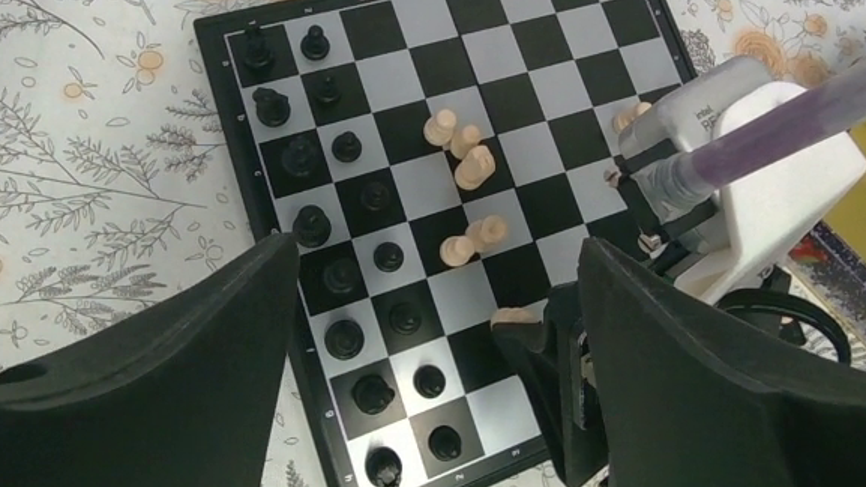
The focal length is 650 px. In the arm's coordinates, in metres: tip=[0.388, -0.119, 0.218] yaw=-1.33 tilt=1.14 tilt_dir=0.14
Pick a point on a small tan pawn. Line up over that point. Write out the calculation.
Small tan pawn: at (440, 127)
Spot straight below the gripper: (366, 300)
Error right in the image ≈ 0.034 m
Error up in the image ≈ 0.088 m
Image right, in the arm's axes = (cos(yaw), sin(yaw)) = (cos(-1.33), sin(-1.33)) = (0.238, -0.971)
Image up, in the arm's axes = (-sin(yaw), cos(yaw)) = (0.971, 0.238)
Move = error right · image right + error up · image up = 0.034 · (0.238, -0.971) + 0.088 · (0.971, 0.238) = (0.094, -0.012) m
New position = tip + move = (0.388, -0.119) + (0.094, -0.012) = (0.482, -0.131) m
Distance to move = √(0.094² + (-0.012)²) = 0.095 m
Lined up to begin with (within 0.02 m)? 0.095 ≥ 0.02, so no
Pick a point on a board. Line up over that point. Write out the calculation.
Board: at (524, 39)
Spot straight below the gripper: (366, 300)
Error right in the image ≈ 0.088 m
Error up in the image ≈ 0.154 m
Image right, in the arm's axes = (cos(yaw), sin(yaw)) = (cos(-1.33), sin(-1.33)) = (0.238, -0.971)
Image up, in the arm's axes = (-sin(yaw), cos(yaw)) = (0.971, 0.238)
Move = error right · image right + error up · image up = 0.088 · (0.238, -0.971) + 0.154 · (0.971, 0.238) = (0.170, -0.049) m
New position = tip + move = (0.388, -0.119) + (0.170, -0.049) = (0.558, -0.168) m
Distance to move = √(0.170² + (-0.049)²) = 0.177 m
Lined up to begin with (within 0.02 m)? 0.177 ≥ 0.02, so no
